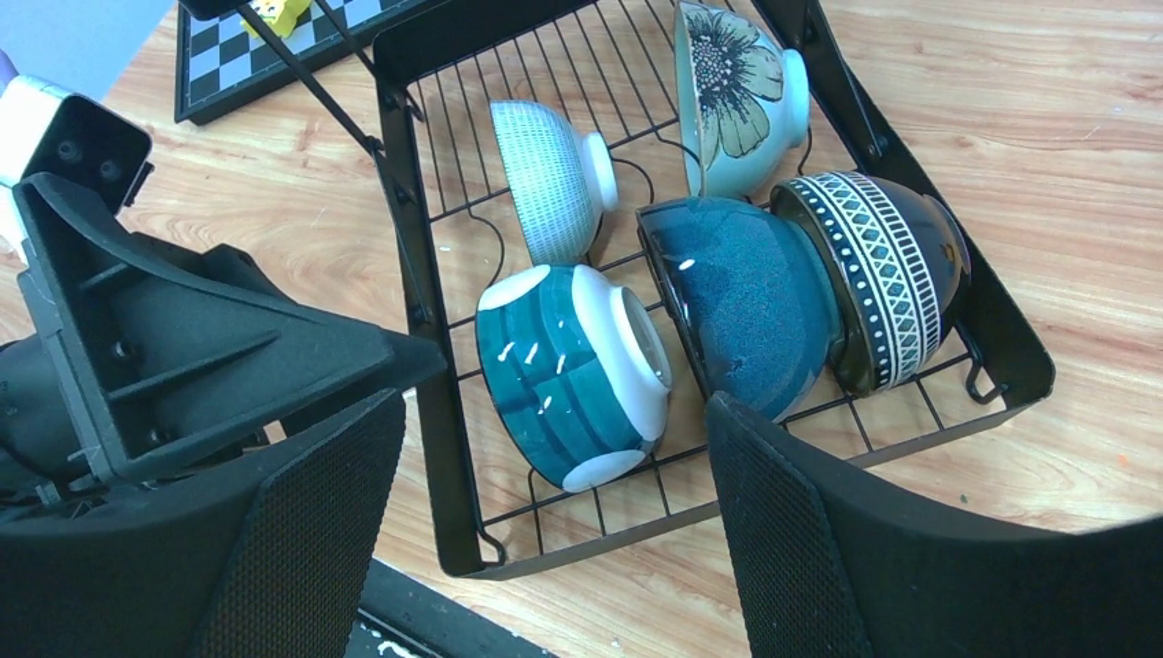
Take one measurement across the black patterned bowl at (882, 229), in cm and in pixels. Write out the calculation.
Actual size ≈ 9.0 cm
Opposite edges: (848, 172), (921, 366)
Size in pixels = √((921 − 848)² + (366 − 172)²) = 207 px
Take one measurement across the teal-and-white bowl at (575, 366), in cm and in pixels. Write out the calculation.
Actual size ≈ 10.4 cm
Opposite edges: (530, 268), (623, 473)
Size in pixels = √((623 − 530)² + (473 − 268)²) = 225 px
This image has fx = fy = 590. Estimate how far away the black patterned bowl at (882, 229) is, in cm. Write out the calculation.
Depth = focal length × actual size / size in pixels = 590 × 9.0 / 207 = 25.7 cm
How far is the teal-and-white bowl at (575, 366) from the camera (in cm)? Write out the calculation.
Depth = focal length × actual size / size in pixels = 590 × 10.4 / 225 = 27.3 cm
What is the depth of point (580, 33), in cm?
48.8
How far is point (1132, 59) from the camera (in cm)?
35.8
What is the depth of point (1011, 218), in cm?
34.1
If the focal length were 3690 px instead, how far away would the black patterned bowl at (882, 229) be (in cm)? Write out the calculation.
Depth = focal length × actual size / size in pixels = 3690 × 9.0 / 207 = 160.4 cm
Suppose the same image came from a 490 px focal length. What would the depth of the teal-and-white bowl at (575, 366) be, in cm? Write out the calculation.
Depth = focal length × actual size / size in pixels = 490 × 10.4 / 225 = 22.6 cm
